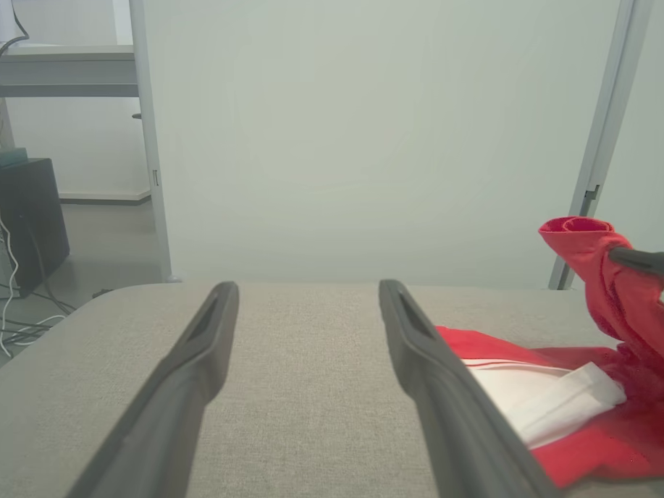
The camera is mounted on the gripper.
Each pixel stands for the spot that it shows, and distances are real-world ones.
The Euclidean distance from pixel x=44, y=433 to pixel x=534, y=383 measures 42.3cm.
In this photo, of pixel x=534, y=383 and pixel x=133, y=296, the more distant one is pixel x=133, y=296.
In this image, the depth of pixel x=431, y=394 is roughly 7.0cm.
Between pixel x=130, y=327 and pixel x=251, y=488, the one closer to the camera is pixel x=251, y=488.
Of the two, pixel x=44, y=433 and pixel x=26, y=243, the one nearest the camera is pixel x=44, y=433.
distance from pixel x=251, y=488 to pixel x=26, y=243 is roughly 152.0cm
distance from pixel x=130, y=327 to pixel x=133, y=296 is roughly 11.5cm
